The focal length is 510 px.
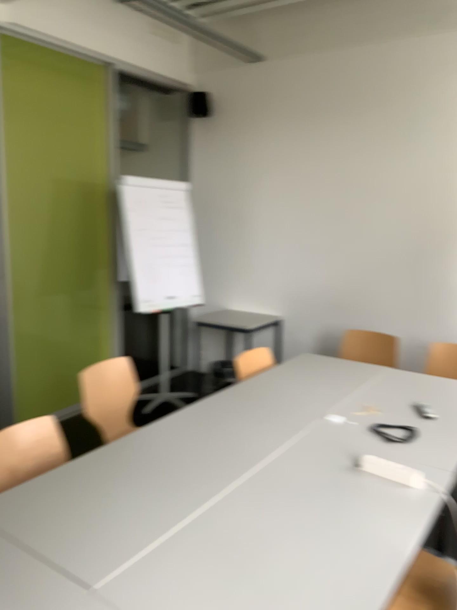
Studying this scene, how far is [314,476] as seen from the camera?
6.00 feet

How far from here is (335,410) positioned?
8.13ft

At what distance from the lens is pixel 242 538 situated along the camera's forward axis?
1463mm

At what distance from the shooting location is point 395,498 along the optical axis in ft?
5.56

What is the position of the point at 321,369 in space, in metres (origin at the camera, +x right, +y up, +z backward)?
(0.58, -0.44, -3.19)

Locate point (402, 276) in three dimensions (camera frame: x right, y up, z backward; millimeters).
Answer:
(1440, 180, -4227)

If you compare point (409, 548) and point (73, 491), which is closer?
point (409, 548)

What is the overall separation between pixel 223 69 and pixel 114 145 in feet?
4.65

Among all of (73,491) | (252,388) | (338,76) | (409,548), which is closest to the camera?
(409,548)

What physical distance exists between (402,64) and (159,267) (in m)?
2.49

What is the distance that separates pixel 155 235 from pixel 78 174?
0.78m

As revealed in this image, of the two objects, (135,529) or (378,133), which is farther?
(378,133)

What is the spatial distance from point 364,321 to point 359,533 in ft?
10.2

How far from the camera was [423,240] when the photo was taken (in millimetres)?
4098

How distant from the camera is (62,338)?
13.4ft

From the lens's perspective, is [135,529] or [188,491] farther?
[188,491]

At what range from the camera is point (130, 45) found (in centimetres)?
425

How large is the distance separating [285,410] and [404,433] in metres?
0.55

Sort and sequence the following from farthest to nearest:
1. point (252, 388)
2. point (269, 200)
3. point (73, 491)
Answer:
point (269, 200) > point (252, 388) > point (73, 491)

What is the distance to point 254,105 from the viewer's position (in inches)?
190

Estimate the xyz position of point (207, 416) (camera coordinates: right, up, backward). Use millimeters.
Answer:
(-93, -541, -2338)

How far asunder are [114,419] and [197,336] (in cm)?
184

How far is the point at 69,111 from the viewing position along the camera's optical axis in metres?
3.91
